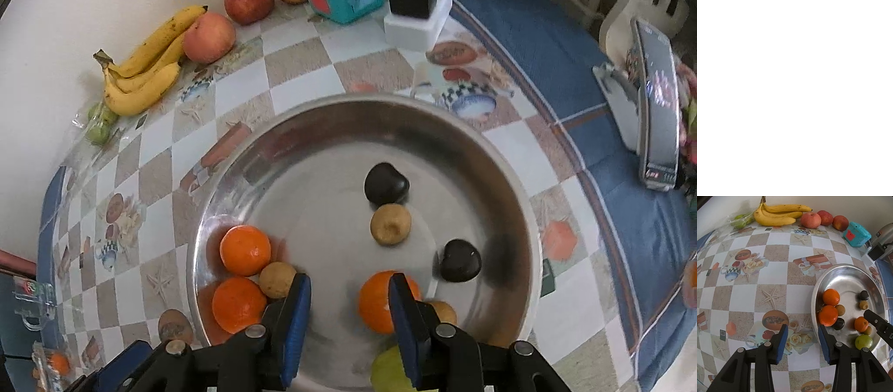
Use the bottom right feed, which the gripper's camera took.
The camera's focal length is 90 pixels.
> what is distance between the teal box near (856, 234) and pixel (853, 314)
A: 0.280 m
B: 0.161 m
A: 0.280 m
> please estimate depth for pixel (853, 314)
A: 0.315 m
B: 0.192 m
B: 0.192 m
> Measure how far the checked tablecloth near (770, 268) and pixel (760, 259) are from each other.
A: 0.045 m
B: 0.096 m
A: 0.045 m
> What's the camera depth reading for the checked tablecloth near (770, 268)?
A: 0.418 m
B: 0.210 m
B: 0.210 m
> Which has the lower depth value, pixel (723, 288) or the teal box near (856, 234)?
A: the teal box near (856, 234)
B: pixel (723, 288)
B: pixel (723, 288)
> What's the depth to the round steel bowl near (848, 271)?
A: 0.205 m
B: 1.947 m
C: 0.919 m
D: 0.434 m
A: 0.205 m
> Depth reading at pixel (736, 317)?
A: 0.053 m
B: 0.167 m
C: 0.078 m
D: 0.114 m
B: 0.167 m
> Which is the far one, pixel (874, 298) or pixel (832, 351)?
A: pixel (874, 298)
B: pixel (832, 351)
A: pixel (874, 298)
